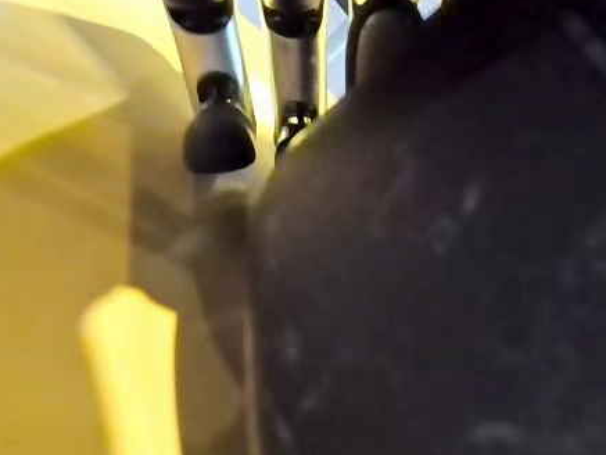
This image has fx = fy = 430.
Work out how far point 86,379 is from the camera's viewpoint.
Around 11 centimeters.
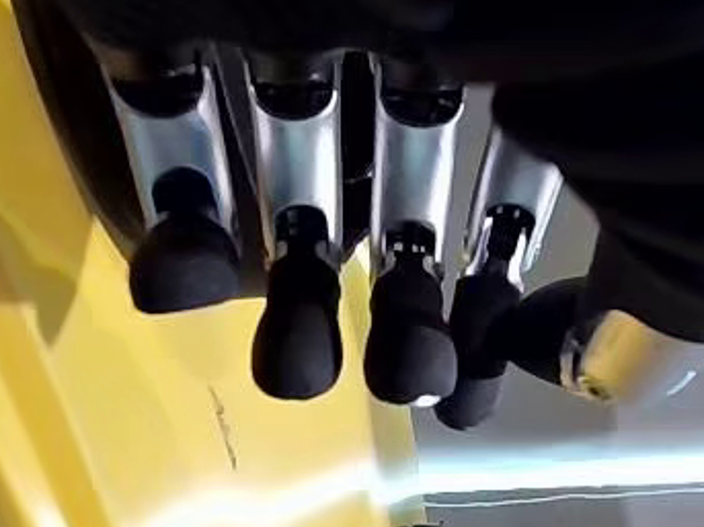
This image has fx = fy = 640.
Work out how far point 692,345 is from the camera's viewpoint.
Around 9 centimeters.
